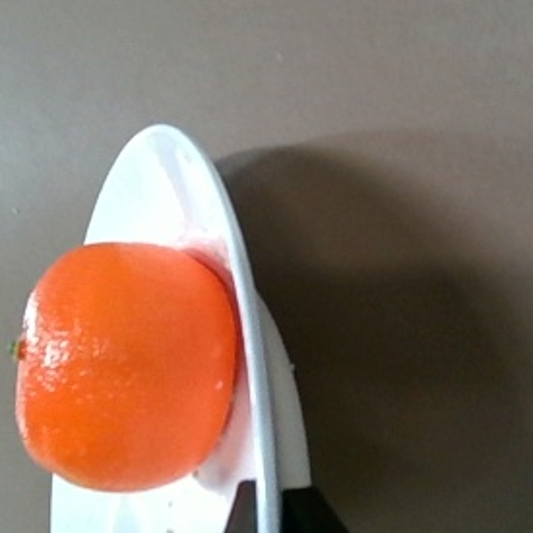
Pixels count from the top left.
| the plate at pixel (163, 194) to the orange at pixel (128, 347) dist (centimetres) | 6.4 |
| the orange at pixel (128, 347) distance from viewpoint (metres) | 0.184 |
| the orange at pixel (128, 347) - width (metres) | 0.055 |
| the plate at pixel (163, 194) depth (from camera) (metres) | 0.232 |
